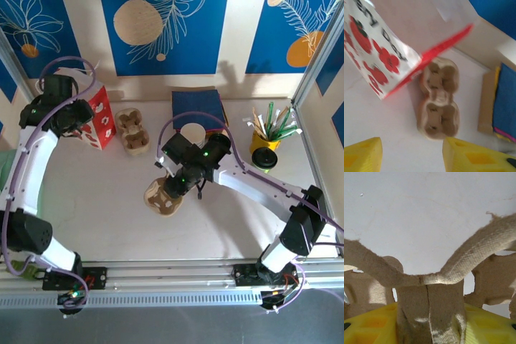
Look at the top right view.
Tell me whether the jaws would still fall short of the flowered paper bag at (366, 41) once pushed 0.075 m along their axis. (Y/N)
Y

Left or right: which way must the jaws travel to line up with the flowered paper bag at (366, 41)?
That's left.

